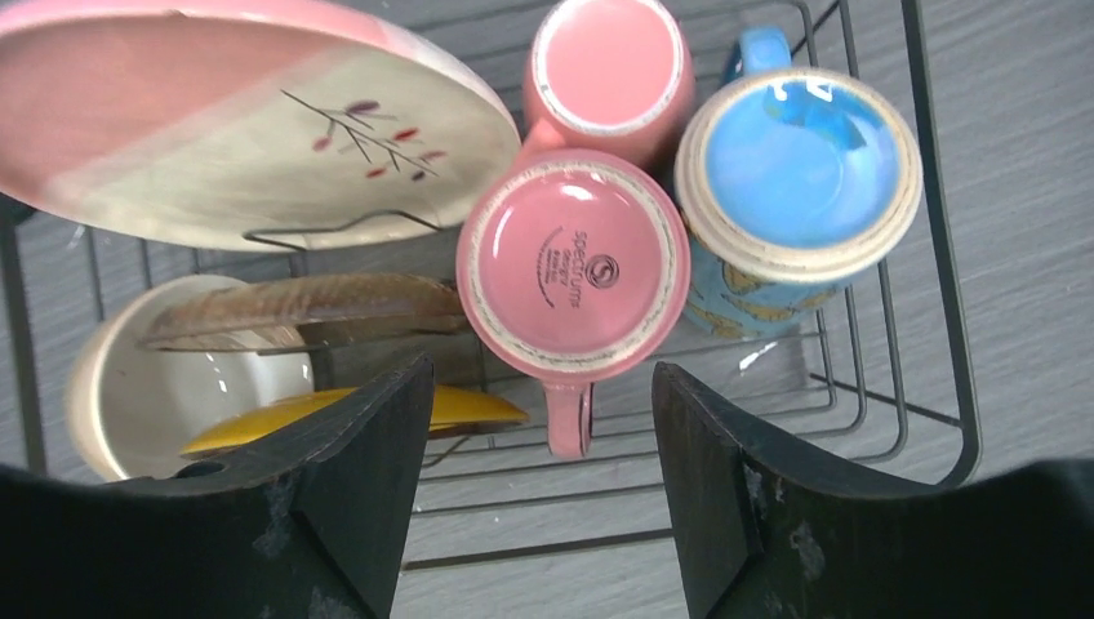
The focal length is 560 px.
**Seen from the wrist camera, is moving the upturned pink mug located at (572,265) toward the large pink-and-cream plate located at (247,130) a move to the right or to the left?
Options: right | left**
left

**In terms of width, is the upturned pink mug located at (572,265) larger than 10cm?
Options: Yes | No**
No

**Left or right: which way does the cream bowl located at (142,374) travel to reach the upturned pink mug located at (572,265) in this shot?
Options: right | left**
right

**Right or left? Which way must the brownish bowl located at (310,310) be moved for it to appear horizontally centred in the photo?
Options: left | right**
right

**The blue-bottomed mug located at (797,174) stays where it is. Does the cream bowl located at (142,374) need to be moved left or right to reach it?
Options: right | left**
right

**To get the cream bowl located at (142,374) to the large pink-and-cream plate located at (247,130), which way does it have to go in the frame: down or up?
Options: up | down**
up

